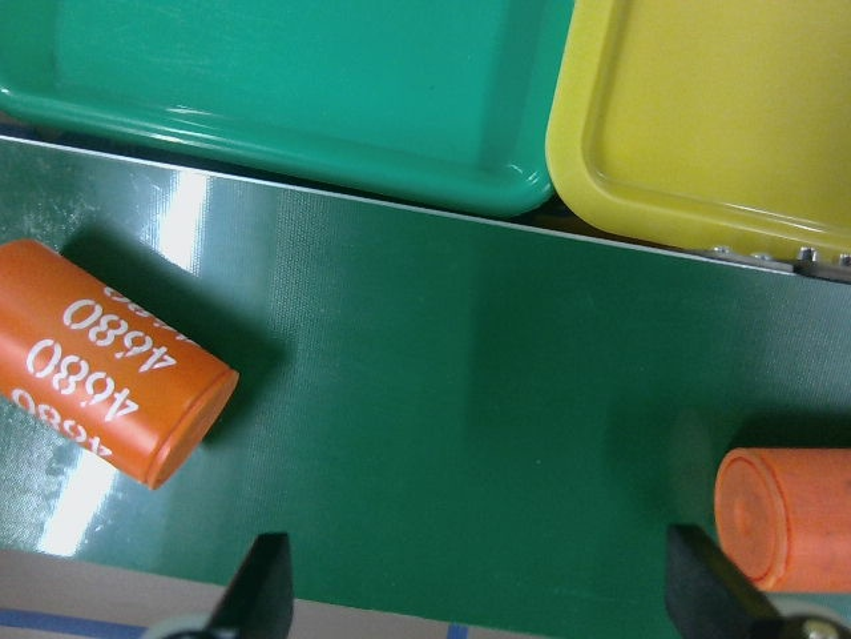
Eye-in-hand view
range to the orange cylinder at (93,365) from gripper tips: 0.121m.
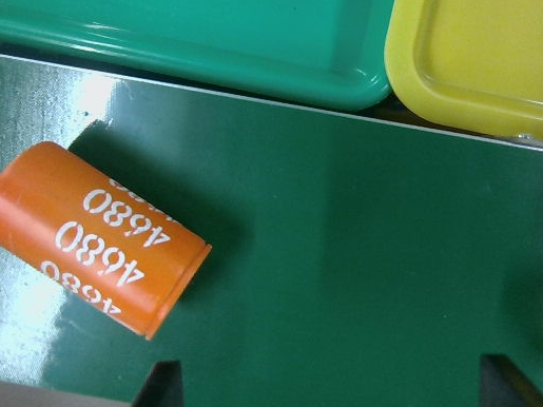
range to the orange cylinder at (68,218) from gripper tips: 0.109m.
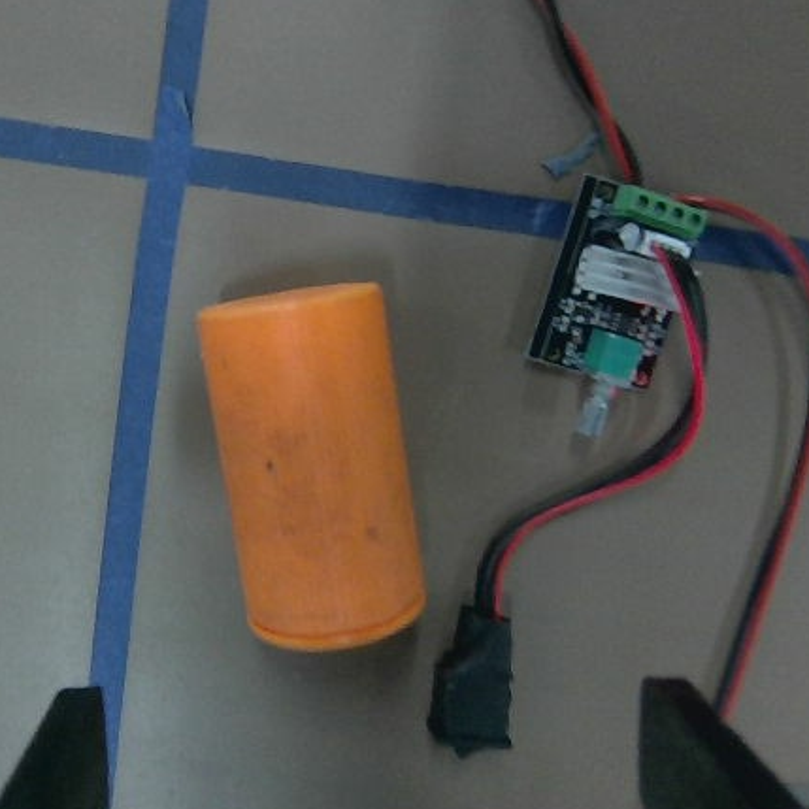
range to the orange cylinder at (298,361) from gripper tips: 0.073m.
